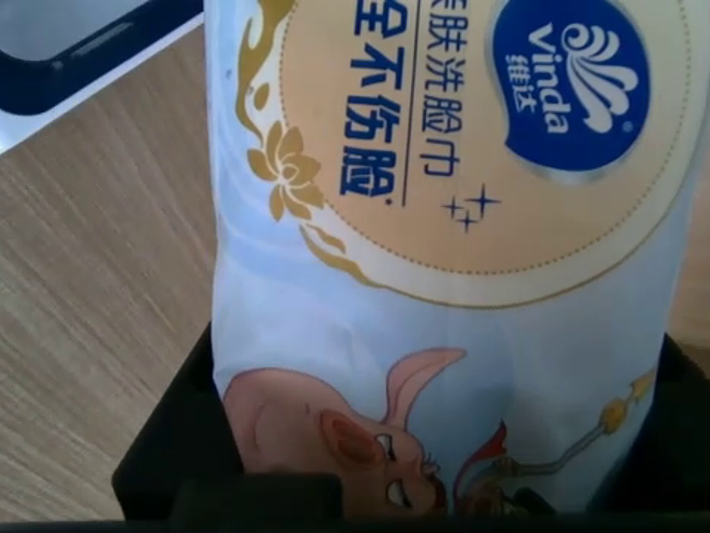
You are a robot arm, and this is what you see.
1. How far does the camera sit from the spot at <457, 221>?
Around 0.065m
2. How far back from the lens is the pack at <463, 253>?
Around 0.066m
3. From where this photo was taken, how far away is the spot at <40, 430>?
Around 0.215m
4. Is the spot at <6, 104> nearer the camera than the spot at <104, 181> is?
Yes
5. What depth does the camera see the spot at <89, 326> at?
Around 0.225m
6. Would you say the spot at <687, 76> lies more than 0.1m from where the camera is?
No
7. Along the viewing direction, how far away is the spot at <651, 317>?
Around 0.069m
